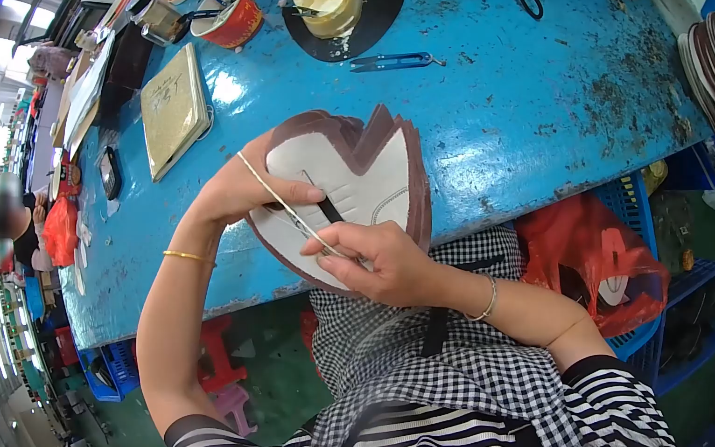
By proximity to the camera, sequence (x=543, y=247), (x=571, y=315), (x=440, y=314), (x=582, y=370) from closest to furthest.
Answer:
(x=582, y=370) < (x=571, y=315) < (x=440, y=314) < (x=543, y=247)

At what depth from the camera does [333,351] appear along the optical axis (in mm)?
466

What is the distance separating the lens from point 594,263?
380 mm

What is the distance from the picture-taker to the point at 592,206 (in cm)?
51.6

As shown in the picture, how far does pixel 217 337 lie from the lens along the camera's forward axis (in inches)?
49.46

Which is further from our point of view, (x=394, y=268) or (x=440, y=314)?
(x=440, y=314)

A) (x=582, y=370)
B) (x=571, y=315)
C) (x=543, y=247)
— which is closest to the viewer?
(x=582, y=370)

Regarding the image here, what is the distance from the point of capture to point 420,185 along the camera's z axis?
30.9 cm

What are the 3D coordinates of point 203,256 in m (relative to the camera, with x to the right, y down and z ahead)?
(-0.154, 0.031, 0.254)

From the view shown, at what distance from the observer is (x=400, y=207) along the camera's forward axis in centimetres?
28.5

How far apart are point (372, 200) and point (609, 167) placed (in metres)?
0.31

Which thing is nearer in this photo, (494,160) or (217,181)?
(217,181)

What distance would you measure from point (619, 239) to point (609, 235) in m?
0.04

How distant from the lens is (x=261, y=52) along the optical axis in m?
0.40

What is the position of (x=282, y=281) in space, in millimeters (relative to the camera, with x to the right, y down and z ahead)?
(-104, 79, 380)

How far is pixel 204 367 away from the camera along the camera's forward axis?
1457 mm

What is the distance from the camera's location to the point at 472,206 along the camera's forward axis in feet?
1.01

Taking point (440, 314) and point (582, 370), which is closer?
point (582, 370)

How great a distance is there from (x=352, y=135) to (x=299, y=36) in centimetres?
24.7

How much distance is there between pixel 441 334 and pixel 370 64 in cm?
36.2

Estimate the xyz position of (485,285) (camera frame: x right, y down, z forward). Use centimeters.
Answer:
(13.1, 6.3, 26.8)

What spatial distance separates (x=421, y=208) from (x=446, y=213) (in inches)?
1.29

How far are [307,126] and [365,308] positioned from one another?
1.053 feet
